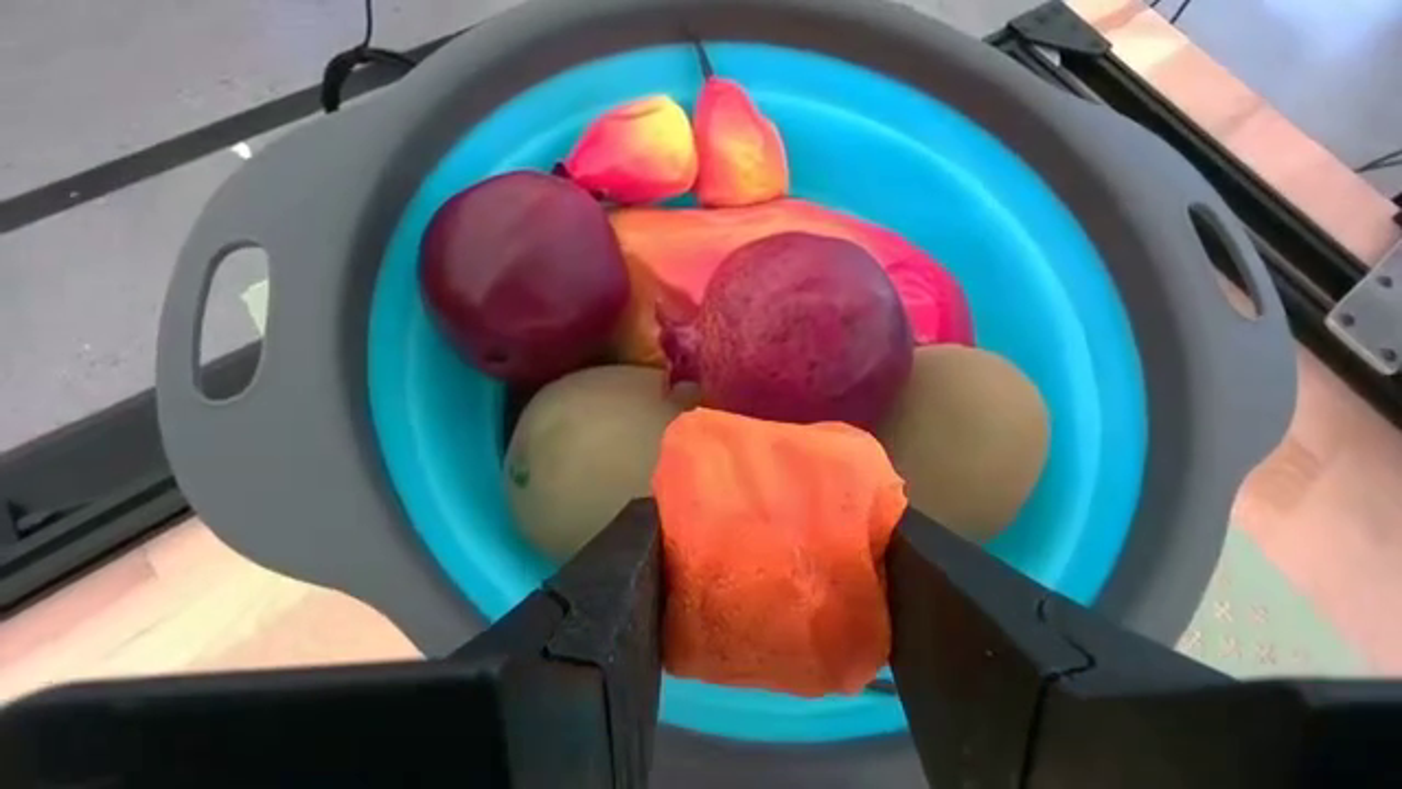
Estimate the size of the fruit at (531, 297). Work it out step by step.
True span ≈ 4.5 cm
Edge pixels: (482, 182), (563, 371)
Apparent span = √((563 - 482)² + (371 - 182)²) = 206 px
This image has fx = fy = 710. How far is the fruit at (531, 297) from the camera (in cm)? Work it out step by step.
Depth = focal length × true span / apparent span = 710 × 4.5 / 206 = 15.5 cm
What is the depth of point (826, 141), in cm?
21.6
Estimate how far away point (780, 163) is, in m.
0.200
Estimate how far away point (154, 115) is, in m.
1.441
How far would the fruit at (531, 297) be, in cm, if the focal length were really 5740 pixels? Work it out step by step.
Depth = focal length × true span / apparent span = 5740 × 4.5 / 206 = 125.4 cm
